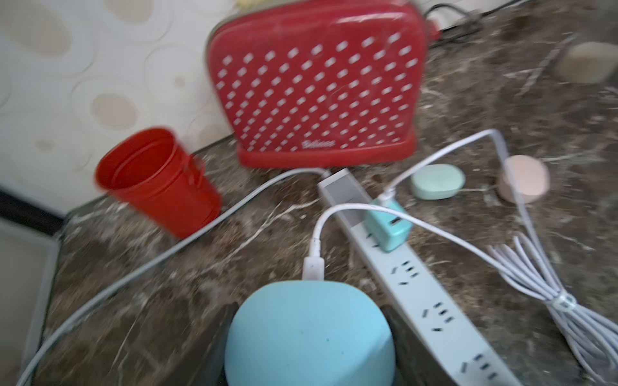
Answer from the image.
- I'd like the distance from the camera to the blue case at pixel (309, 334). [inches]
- That's 2.8in.
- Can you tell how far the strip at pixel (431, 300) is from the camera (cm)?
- The depth is 20.2cm.
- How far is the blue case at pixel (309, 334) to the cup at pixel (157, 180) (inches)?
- I'd say 9.4in.
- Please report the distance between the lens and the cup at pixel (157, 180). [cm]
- Close to 23.5cm.
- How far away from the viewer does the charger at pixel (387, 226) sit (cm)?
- Around 19.9cm.
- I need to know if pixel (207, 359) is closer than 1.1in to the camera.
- No.
